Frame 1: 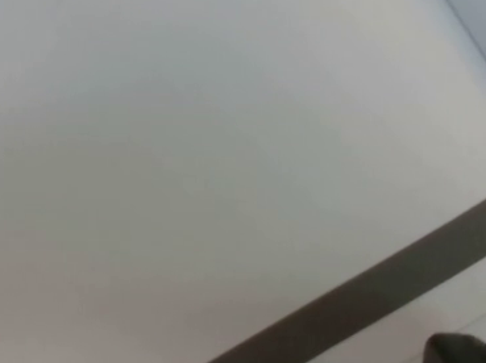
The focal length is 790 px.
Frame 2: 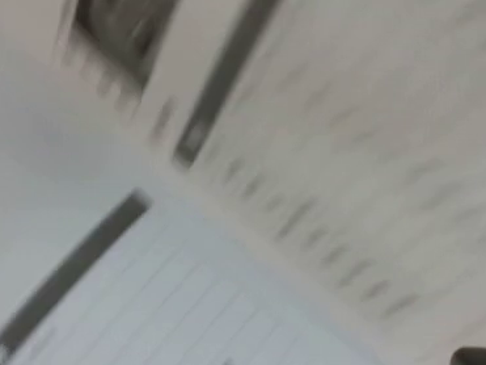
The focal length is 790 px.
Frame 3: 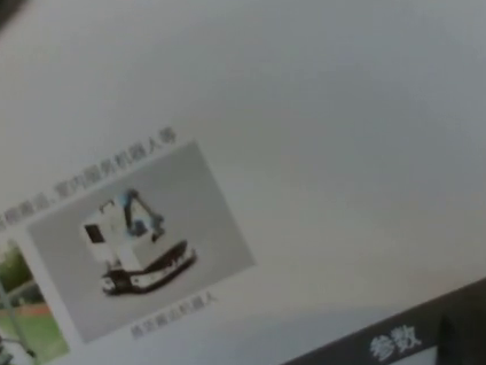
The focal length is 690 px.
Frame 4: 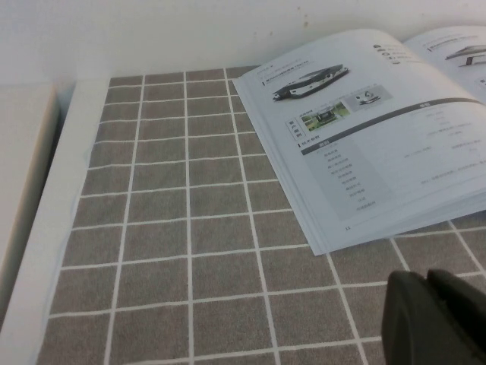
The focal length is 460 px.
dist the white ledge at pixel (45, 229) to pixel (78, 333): 10.8 centimeters
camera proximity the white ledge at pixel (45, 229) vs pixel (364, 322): Pixel (364, 322)
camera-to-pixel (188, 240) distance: 35.7 centimeters
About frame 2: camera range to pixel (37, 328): 25.3 centimeters
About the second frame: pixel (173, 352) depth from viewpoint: 25.8 centimeters
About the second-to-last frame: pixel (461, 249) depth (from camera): 11.4 centimeters
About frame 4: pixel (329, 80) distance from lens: 49.1 centimeters
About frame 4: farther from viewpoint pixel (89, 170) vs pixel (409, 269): Pixel (89, 170)
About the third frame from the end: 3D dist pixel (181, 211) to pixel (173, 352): 5.0 centimeters
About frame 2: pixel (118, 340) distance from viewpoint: 25.6 centimeters
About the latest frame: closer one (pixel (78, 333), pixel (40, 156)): Pixel (78, 333)
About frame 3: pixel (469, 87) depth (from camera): 11.7 centimeters
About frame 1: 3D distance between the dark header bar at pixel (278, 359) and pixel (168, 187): 3.1 centimeters
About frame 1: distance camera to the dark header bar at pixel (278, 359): 12.2 centimeters
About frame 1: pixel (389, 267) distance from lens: 12.8 centimeters
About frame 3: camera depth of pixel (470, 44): 11.8 centimeters
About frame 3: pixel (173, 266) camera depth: 11.5 centimeters
